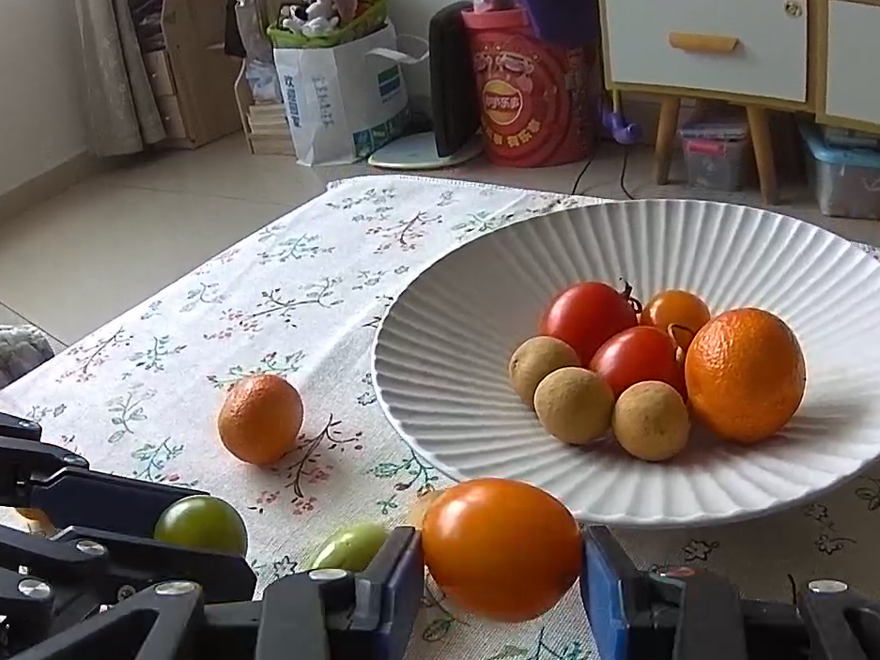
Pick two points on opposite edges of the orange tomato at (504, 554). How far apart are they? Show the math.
Physical size: about 3.0 cm
Endpoints: (484, 478), (522, 622)
Size in the image = sqrt((522 - 484)^2 + (622 - 478)^2) = 149 px
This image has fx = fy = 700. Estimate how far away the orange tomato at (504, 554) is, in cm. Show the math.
Distance from the camera = focal length * physical size / size in the image = 700 * 3.0 / 149 = 14.1 cm
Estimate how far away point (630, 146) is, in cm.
139.8
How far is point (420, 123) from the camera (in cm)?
167.6
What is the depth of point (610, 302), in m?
0.267
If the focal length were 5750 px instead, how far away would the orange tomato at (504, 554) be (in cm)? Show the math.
Distance from the camera = focal length * physical size / size in the image = 5750 * 3.0 / 149 = 115.8 cm
